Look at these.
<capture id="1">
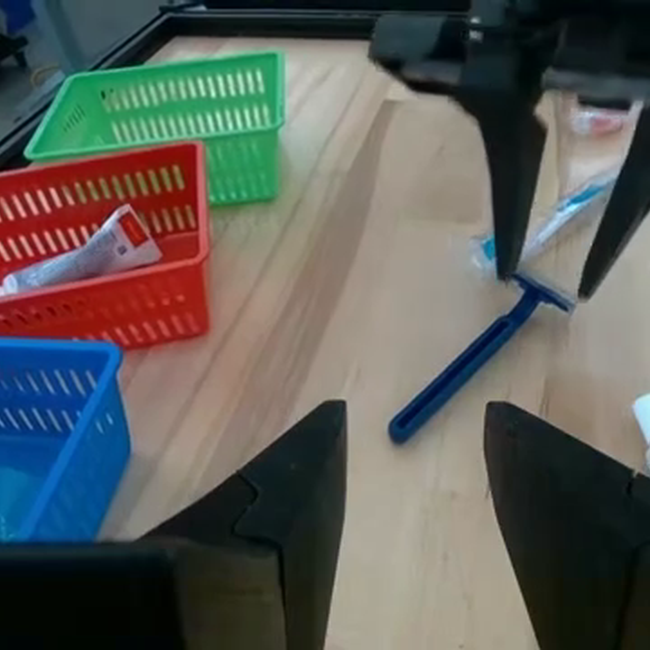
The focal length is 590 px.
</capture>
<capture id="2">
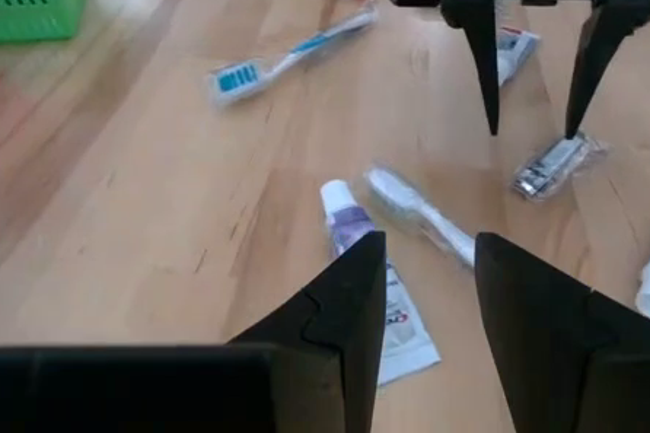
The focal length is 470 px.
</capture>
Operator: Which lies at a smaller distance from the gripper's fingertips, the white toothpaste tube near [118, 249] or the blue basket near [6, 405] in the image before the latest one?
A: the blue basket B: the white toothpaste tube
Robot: A
